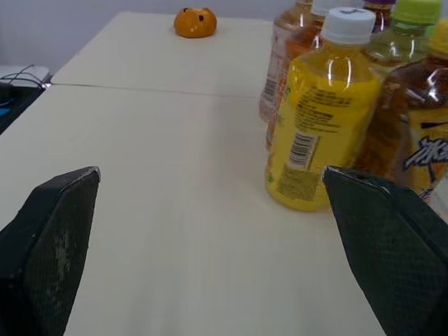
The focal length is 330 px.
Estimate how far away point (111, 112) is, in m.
0.40
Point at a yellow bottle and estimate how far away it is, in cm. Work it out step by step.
Location: (315, 121)
Edge pixels: (302, 210), (352, 7)
Size in the image = sqrt((352 - 302)**2 + (210 - 7)**2) = 209 px
Physical size ~ 15.4 cm
Distance from the camera = focal length * physical size / size in the image = 330 * 15.4 / 209 = 24.3 cm
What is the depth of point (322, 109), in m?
0.22
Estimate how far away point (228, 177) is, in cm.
30.4
